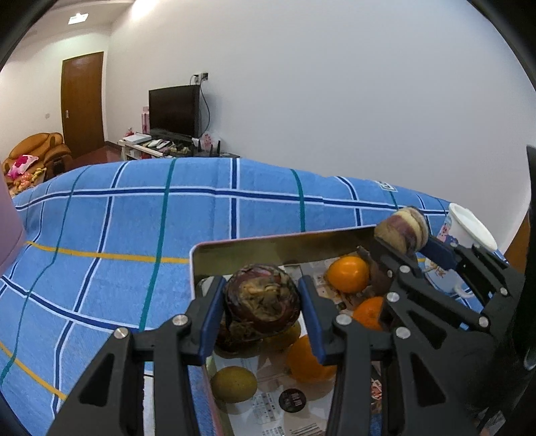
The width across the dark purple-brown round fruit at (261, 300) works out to 4.0 centimetres.
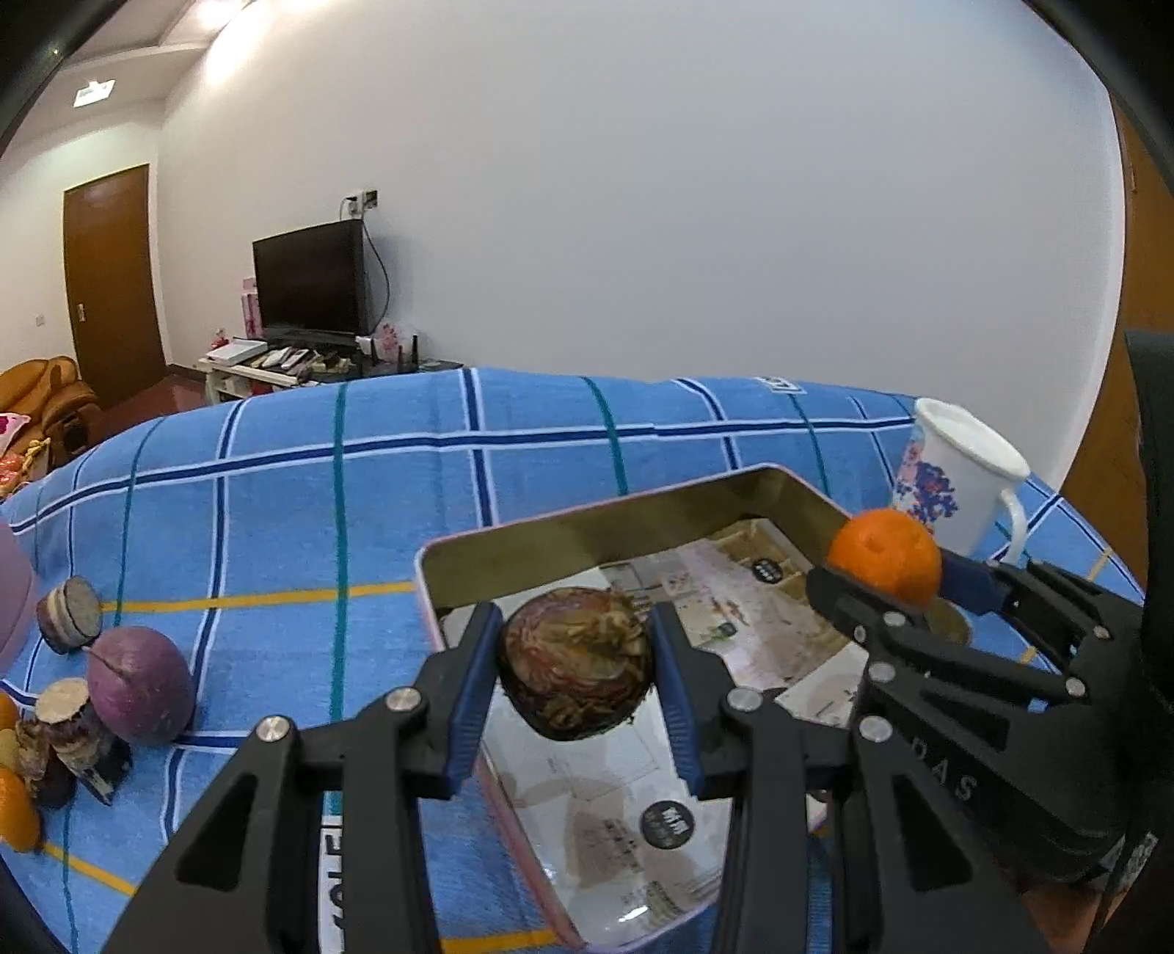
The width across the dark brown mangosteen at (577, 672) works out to 3.7 centimetres.
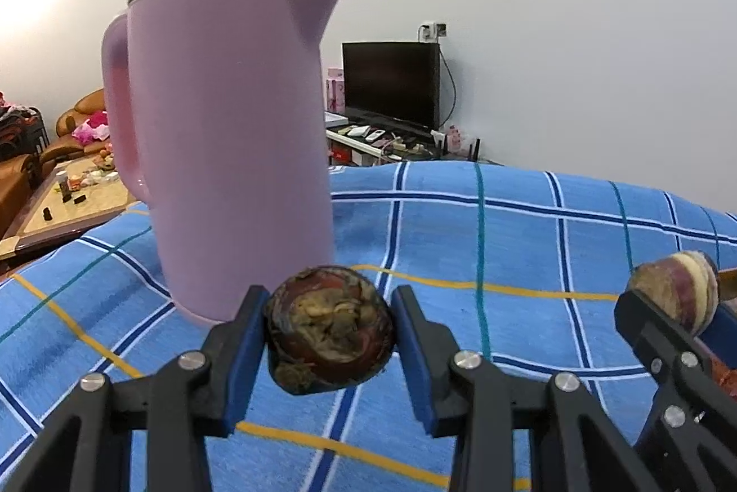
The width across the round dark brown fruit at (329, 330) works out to 4.0 centimetres.
